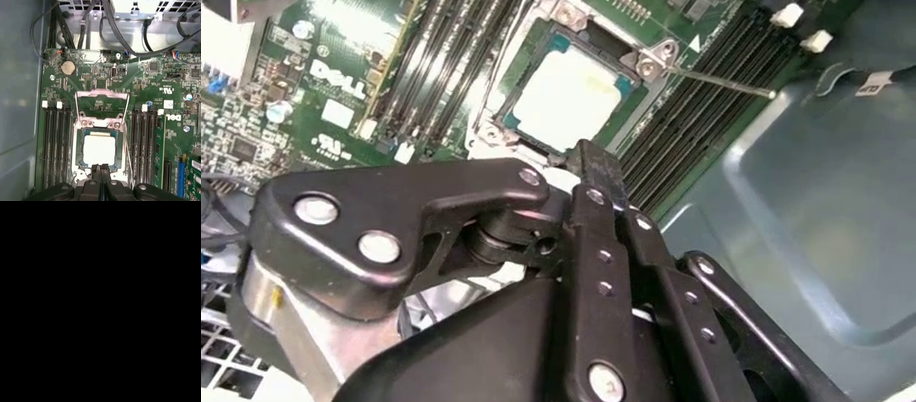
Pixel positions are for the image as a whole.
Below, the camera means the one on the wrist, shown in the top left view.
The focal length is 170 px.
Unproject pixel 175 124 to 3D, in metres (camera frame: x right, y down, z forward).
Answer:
(0.105, 0.034, 0.239)

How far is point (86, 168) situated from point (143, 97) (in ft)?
0.42

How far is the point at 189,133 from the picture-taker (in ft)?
0.78

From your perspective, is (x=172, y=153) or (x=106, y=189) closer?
(x=106, y=189)

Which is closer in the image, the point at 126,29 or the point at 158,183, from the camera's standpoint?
the point at 158,183

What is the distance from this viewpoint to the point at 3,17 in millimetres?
147

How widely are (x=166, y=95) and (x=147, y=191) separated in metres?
0.17

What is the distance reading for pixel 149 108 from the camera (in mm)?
227

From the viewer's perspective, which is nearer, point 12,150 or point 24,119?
point 12,150

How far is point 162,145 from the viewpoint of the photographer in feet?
0.68

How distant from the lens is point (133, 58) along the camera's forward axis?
0.24 meters

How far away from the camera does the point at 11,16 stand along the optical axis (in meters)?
0.16

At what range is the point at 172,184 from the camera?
0.23 m

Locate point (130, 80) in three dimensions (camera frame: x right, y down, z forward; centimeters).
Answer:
(4.3, -2.8, 24.2)

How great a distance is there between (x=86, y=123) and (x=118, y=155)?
2.47 inches

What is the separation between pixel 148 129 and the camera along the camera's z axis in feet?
0.77

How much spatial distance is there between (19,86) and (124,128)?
0.473 feet
